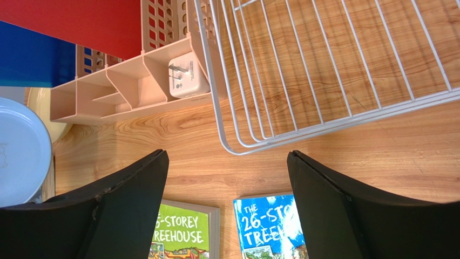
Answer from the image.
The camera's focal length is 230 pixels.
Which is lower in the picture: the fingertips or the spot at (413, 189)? the spot at (413, 189)
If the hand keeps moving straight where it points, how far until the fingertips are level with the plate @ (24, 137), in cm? 15.7
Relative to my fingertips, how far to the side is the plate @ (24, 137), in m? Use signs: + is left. +0.346
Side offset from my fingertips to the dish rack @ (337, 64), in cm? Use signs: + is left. -14.0
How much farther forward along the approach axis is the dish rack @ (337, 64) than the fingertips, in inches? 6.5
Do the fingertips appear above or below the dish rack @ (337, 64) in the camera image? below
